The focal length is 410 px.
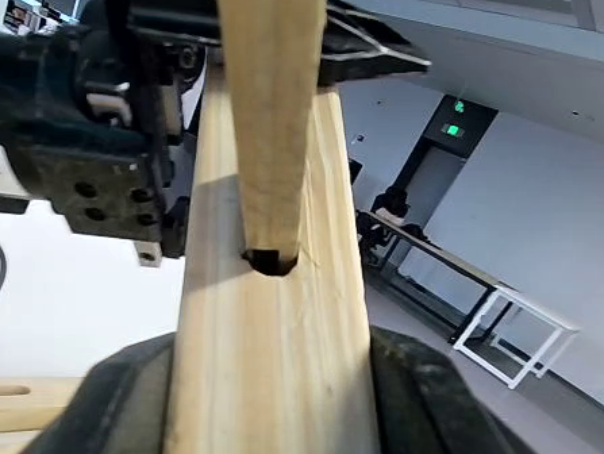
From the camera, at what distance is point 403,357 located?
74 millimetres

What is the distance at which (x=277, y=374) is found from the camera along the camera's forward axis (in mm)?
78

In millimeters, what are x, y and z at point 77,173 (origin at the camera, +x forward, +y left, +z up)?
(139, 75, 17)

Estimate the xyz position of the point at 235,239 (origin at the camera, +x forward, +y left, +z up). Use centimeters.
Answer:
(9.9, 1.6, -0.3)

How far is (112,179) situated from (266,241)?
0.079 m

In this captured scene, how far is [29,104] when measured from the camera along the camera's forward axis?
0.135 m

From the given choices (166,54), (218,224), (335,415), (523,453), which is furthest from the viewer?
(166,54)

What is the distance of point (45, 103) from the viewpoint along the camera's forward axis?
13.5cm

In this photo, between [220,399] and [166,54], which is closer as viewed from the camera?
[220,399]

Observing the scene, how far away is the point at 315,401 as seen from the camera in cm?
7.6

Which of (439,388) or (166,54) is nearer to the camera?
(439,388)

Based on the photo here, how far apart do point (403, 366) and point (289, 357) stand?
23mm

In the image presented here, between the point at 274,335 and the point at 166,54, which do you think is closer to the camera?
the point at 274,335

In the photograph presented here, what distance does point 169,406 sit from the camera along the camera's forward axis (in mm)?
73

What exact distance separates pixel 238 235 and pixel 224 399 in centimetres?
4.0

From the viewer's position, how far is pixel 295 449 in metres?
0.070

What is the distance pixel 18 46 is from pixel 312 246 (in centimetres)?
12.0

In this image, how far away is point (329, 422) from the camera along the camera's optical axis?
0.241 feet

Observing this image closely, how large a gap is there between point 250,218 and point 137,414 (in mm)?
41

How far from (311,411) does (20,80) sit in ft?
0.446

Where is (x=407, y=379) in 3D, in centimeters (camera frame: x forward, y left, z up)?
(7.0, -1.9, -2.7)

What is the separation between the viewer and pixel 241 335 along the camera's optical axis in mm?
83

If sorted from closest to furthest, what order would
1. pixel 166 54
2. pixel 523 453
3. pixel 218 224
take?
pixel 523 453
pixel 218 224
pixel 166 54
